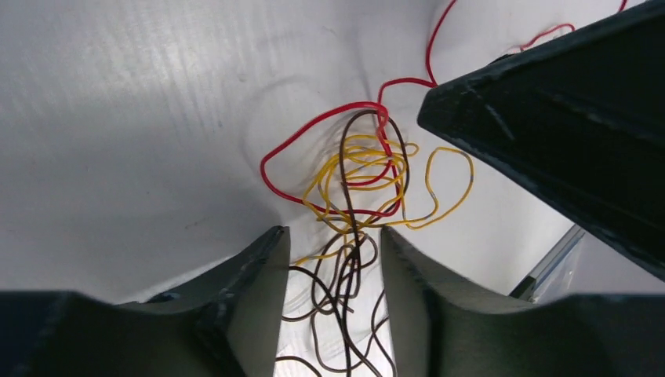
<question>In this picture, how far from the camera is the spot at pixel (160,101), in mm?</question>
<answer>roughly 107mm</answer>
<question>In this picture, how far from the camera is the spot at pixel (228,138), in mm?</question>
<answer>roughly 125mm</answer>
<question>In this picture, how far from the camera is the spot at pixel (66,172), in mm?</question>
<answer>roughly 97mm</answer>
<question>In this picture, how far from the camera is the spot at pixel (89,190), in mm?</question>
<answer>roughly 103mm</answer>
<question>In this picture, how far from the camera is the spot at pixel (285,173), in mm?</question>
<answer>roughly 147mm</answer>
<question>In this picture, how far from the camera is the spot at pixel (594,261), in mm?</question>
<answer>roughly 590mm</answer>
